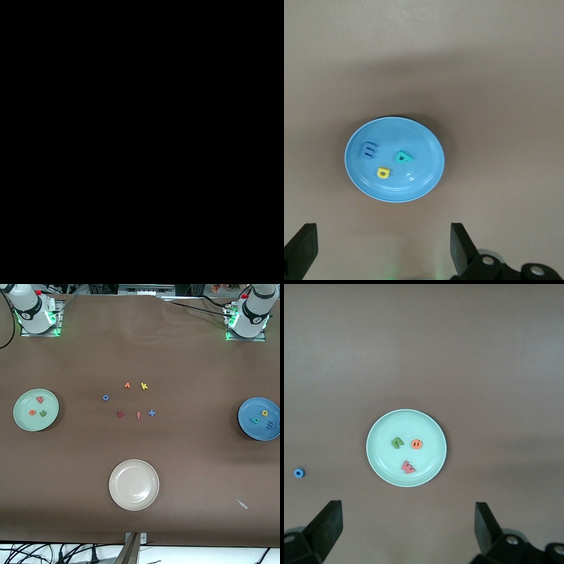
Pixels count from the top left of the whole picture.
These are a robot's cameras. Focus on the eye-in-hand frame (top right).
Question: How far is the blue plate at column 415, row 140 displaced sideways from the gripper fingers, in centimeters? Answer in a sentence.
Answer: Measured sideways from the fingers, the position of the blue plate at column 415, row 140 is 4.1 centimeters right.

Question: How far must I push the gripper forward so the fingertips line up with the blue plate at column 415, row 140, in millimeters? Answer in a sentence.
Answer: The along-axis distance from the fingertips to the blue plate at column 415, row 140 works out to 288 millimeters.

